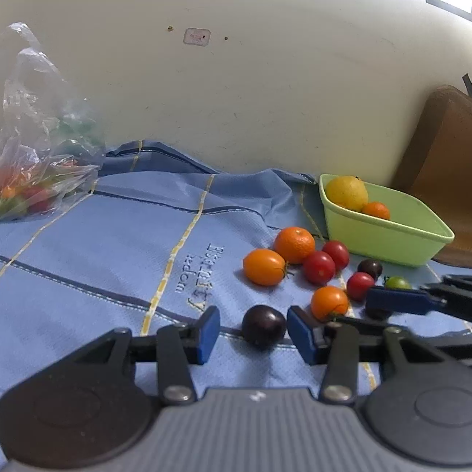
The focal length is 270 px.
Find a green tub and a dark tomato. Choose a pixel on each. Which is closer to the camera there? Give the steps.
Green tub: pixel (389, 232), depth ≈ 26.1 cm
Dark tomato: pixel (263, 327), depth ≈ 16.2 cm
Depths: 16.2 < 26.1
Closer to the camera: dark tomato
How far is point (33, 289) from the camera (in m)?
0.156
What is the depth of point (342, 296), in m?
0.192
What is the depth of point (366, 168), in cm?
39.9
